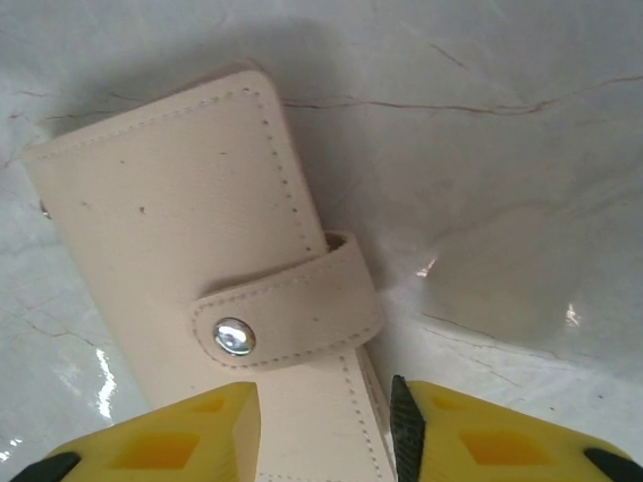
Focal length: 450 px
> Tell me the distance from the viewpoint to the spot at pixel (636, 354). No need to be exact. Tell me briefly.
The depth of the spot at pixel (636, 354) is 9 centimetres.
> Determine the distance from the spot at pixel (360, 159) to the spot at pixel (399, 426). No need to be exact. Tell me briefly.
From the spot at pixel (360, 159) to the spot at pixel (399, 426) it is 5 centimetres.
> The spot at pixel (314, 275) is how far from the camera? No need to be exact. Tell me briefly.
Seen from the camera, the spot at pixel (314, 275) lies at a depth of 9 centimetres.
